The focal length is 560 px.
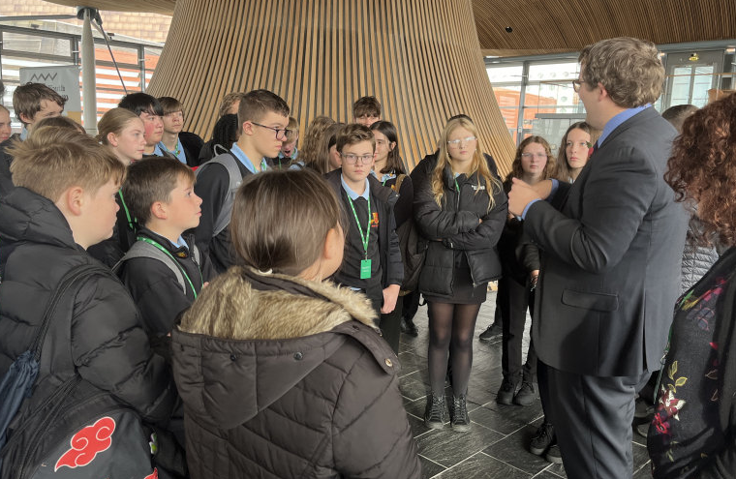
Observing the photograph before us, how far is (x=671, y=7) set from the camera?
1014 cm

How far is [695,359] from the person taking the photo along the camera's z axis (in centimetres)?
127

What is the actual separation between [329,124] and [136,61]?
14.0 metres

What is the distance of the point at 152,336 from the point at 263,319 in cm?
88

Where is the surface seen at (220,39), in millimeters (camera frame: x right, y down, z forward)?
(-1667, -2261, 6232)

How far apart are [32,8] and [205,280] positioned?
15240 millimetres

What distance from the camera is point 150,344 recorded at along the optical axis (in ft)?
5.56

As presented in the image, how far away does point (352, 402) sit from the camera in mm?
1087

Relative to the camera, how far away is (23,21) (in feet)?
44.1

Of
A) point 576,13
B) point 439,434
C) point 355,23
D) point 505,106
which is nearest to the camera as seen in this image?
point 439,434

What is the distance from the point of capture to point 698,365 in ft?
4.17

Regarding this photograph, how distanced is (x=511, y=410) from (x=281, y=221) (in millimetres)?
2679

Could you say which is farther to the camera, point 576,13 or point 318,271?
point 576,13

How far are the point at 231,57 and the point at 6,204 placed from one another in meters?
5.04

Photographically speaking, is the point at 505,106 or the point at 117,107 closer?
the point at 117,107

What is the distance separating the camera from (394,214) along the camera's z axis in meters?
3.41

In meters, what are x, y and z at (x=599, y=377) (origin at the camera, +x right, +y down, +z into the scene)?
(0.84, 0.50, 2.04)

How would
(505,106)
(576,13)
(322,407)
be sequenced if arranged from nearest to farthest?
(322,407), (576,13), (505,106)

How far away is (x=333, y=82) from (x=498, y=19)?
8.26 meters

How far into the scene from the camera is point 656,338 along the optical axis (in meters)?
1.97

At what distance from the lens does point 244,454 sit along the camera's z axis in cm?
120

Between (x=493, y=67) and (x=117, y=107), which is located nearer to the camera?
(x=117, y=107)

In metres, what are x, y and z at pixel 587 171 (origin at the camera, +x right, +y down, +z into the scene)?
(0.79, -0.24, 2.01)
